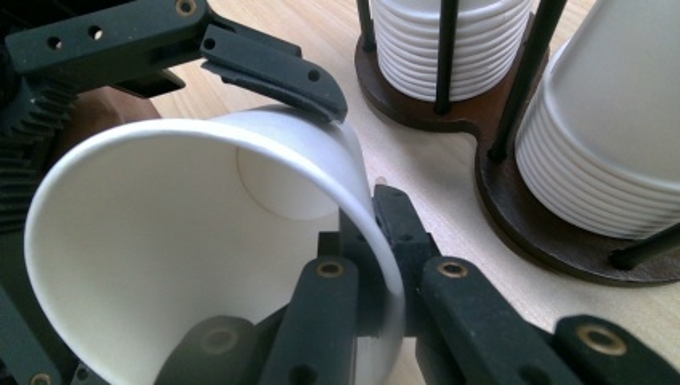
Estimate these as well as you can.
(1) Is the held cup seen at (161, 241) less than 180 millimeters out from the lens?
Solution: Yep
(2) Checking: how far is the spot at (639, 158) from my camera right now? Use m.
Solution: 0.102 meters
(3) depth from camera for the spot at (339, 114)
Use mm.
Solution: 83 millimeters
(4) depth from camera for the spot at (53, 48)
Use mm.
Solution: 87 millimeters
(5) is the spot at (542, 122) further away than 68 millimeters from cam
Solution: Yep
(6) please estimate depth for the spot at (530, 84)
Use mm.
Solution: 121 millimeters
